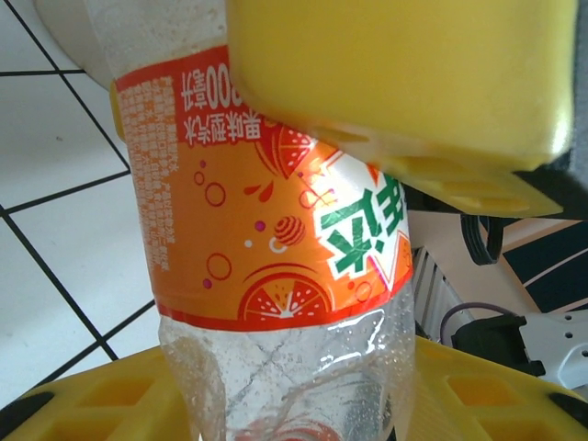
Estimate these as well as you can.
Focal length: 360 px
Input: In the wrist camera image, what side-to-side and up-down translation aligns the tool tip with the bottle @ x=277, y=234? (Unit: mm)
Output: left by 4 mm, up by 45 mm
Input: Depth to the bottle @ x=277, y=234, please. (Unit: mm)
Output: 58 mm
